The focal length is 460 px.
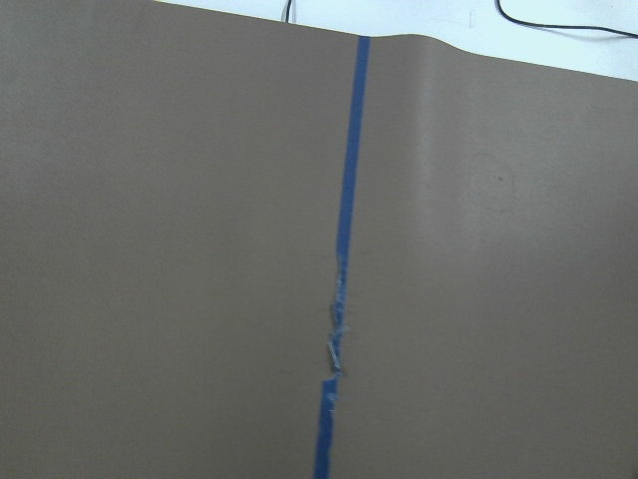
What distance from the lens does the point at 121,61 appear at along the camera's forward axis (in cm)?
37.5

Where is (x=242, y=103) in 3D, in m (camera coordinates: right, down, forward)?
(-0.062, -0.112, 0.373)

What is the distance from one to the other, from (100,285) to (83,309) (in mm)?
19

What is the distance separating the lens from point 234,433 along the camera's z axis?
30.4 centimetres

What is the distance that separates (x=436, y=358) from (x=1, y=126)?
1.207 feet

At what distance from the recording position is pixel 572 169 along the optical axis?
37.9cm

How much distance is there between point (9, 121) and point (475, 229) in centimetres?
36.7

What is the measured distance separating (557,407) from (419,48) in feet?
0.998

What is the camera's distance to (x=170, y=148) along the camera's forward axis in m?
0.358

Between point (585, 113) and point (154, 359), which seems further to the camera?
point (585, 113)

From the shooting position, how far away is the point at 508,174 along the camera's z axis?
14.71 inches

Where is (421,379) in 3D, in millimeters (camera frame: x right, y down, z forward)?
(71, 96, 323)

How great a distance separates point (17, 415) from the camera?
29.7cm

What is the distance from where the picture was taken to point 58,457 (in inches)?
11.51

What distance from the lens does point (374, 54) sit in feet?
1.299

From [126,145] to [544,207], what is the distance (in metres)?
0.330

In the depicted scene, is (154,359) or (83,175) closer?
(154,359)

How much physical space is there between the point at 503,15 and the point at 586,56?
10.8 cm

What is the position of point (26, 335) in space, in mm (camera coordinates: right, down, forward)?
(-197, 63, 311)

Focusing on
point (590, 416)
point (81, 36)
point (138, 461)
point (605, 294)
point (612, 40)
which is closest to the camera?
point (138, 461)

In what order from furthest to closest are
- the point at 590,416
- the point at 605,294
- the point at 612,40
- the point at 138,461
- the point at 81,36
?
1. the point at 612,40
2. the point at 81,36
3. the point at 605,294
4. the point at 590,416
5. the point at 138,461

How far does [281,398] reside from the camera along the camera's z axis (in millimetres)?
312

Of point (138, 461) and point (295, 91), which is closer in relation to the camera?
point (138, 461)
